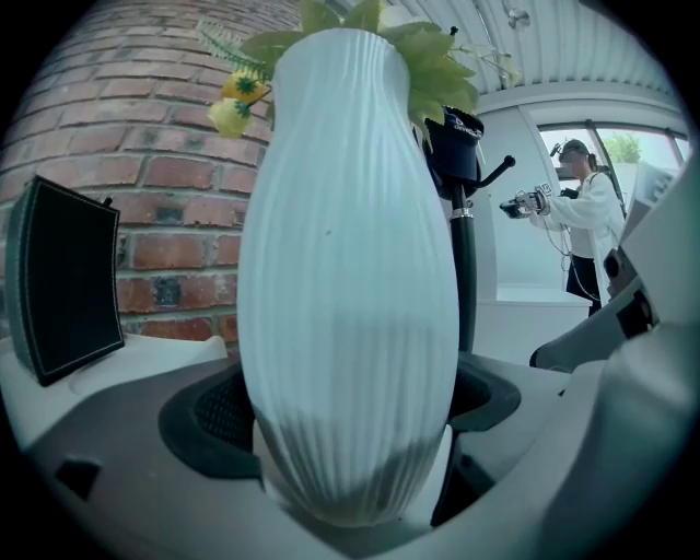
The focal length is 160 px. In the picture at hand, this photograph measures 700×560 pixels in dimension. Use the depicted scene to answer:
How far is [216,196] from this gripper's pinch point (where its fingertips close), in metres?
0.297

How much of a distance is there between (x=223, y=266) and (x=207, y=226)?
65mm

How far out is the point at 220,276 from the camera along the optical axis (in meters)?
0.212

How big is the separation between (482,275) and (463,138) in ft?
1.548

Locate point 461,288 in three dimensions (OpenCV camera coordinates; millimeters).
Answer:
(227, 23, 309)

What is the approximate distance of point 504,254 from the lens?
1187 mm

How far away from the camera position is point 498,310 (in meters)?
0.482

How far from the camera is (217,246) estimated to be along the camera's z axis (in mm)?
207

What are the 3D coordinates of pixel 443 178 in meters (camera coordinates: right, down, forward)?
(0.202, -0.219, 0.308)

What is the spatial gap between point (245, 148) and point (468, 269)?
19.21 inches

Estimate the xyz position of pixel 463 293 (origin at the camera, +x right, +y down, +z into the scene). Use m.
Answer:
(0.231, 0.034, 0.306)

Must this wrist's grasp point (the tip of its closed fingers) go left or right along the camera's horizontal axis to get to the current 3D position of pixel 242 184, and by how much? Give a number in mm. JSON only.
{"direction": "left", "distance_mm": 192}

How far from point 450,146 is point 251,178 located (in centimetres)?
39.0

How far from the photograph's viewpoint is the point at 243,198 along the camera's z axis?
0.230 m

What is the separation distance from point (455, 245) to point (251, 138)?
457 mm

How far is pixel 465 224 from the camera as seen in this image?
0.299 meters

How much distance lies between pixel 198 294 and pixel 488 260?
0.791m

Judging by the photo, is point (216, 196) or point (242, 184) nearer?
point (216, 196)

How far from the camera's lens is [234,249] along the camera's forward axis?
0.744ft

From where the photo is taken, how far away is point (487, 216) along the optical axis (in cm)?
49.2

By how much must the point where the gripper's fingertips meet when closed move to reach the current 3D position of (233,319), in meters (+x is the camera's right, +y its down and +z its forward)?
(-0.196, 0.014, 0.115)

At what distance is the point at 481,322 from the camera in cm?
52.5
